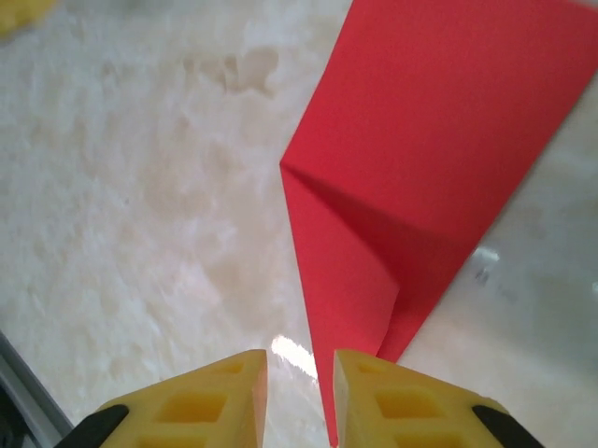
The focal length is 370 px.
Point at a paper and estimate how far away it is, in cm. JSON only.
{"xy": [420, 140], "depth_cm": 15.0}
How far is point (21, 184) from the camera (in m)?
0.34
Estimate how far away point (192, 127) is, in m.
0.22
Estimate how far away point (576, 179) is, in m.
0.12
